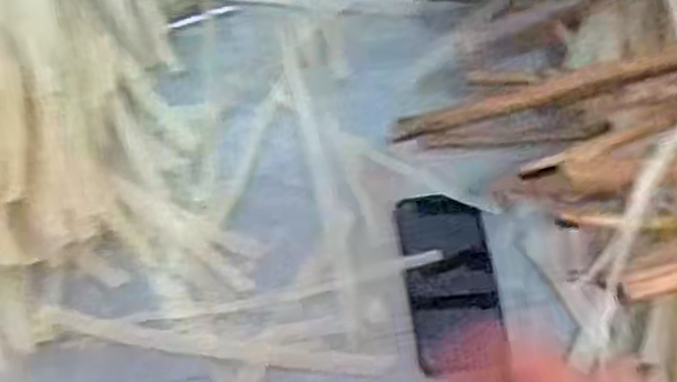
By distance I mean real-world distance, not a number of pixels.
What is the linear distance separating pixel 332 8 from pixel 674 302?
0.443 metres

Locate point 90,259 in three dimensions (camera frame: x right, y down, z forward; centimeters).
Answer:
(-21.5, 5.9, 73.9)

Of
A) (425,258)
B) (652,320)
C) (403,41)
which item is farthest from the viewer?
(403,41)

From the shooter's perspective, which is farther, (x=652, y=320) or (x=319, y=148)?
(x=319, y=148)

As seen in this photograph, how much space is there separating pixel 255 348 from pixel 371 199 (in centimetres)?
17.0

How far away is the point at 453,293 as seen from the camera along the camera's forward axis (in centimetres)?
73.0

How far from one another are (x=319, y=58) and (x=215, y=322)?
10.94 inches

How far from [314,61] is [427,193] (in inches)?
6.88

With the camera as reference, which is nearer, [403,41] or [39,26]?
[39,26]

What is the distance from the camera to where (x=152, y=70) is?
810mm

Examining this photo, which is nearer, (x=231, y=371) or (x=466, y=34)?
(x=231, y=371)

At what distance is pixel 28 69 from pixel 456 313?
433mm

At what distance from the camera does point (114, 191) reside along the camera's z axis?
2.520 feet

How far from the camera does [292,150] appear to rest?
793mm

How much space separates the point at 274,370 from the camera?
704 millimetres

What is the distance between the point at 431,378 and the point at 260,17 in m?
0.410

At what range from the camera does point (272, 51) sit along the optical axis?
0.862 metres

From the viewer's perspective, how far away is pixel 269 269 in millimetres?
743

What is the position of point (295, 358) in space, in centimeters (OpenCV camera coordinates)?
(-3.6, 14.0, 71.0)

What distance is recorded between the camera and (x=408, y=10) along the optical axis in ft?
2.910

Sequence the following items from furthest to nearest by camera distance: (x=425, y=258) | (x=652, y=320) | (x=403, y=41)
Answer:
(x=403, y=41) > (x=425, y=258) > (x=652, y=320)

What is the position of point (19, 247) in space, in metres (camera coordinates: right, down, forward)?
(-0.271, 0.048, 0.725)

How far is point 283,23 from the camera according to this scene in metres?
0.875
